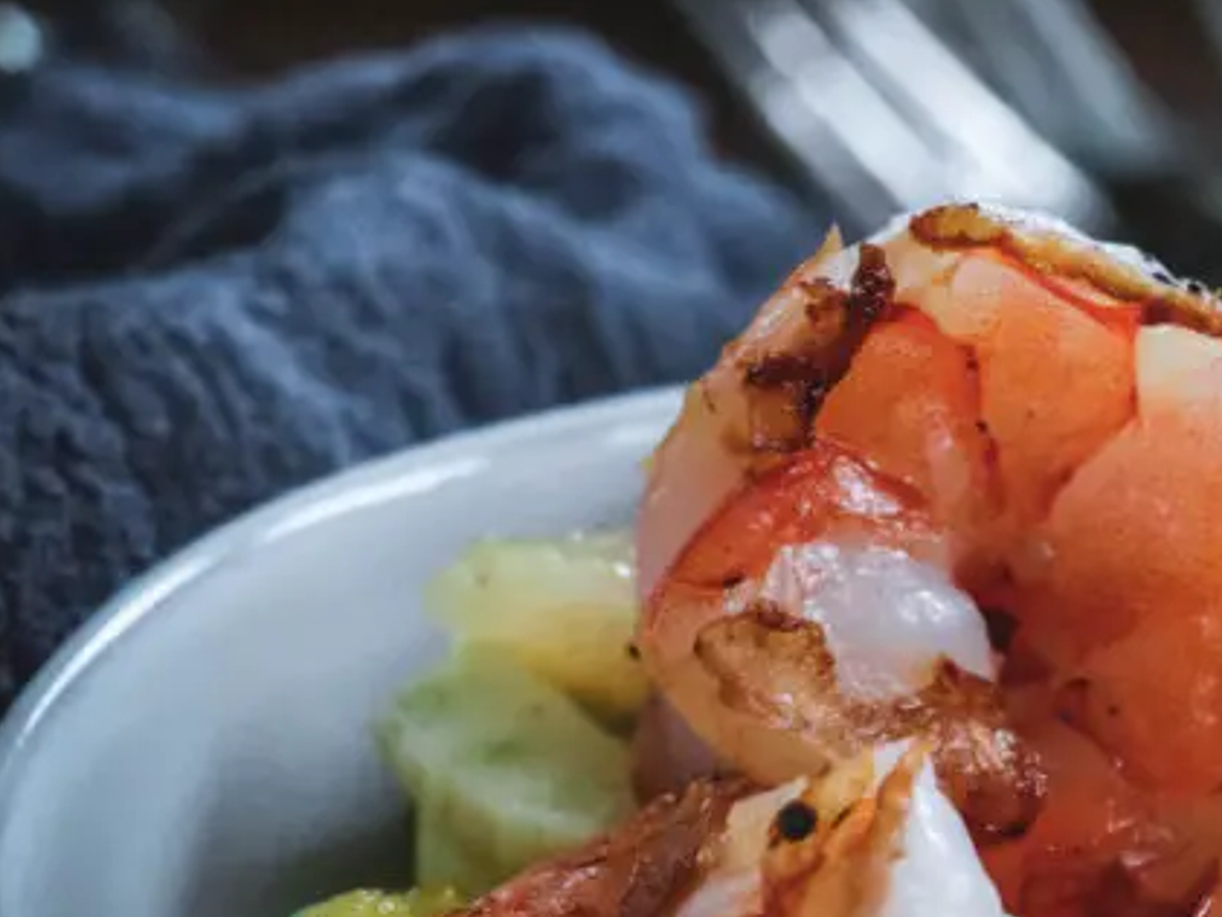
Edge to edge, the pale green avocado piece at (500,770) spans 1.6 cm.
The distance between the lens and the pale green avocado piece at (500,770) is 29.2 cm.
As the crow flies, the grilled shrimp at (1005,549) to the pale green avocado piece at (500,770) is 4.1 cm.
